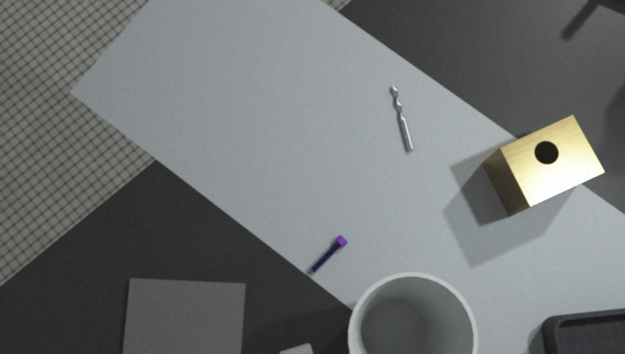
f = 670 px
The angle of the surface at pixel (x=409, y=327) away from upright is 90°.
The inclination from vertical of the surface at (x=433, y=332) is 7°.
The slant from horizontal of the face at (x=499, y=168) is 90°.
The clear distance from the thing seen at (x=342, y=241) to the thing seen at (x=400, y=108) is 9.3 cm.
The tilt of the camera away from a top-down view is 11°.
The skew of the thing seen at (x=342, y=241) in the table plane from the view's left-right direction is 45°.
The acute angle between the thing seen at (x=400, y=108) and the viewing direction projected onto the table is 11°.
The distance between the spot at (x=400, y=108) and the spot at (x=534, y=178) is 12.9 cm.
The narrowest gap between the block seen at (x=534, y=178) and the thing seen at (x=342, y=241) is 13.3 cm.
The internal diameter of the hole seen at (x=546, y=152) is 1.9 cm.
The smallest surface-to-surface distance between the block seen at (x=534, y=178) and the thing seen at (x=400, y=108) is 5.9 cm.
